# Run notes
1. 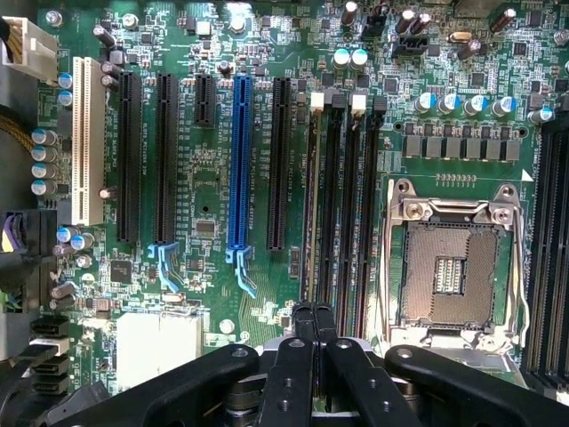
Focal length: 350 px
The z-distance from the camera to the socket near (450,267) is 18.9 centimeters.
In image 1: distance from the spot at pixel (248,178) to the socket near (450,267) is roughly 11.9 centimeters
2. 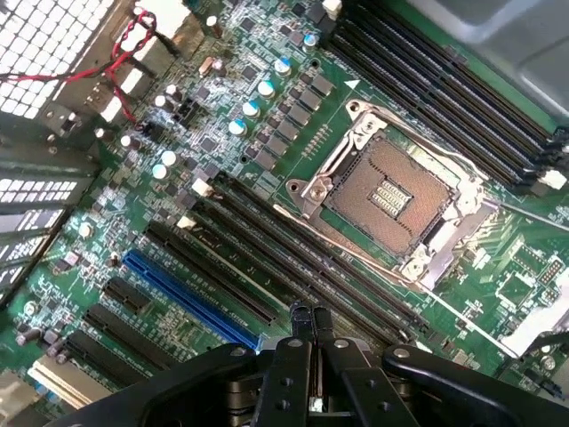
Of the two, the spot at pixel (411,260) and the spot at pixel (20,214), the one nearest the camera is the spot at pixel (20,214).
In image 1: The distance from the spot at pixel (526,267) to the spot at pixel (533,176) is 4.9 centimeters.
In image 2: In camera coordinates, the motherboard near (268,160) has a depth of 19.2 centimeters.
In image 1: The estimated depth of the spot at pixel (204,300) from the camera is 19.6 centimeters.
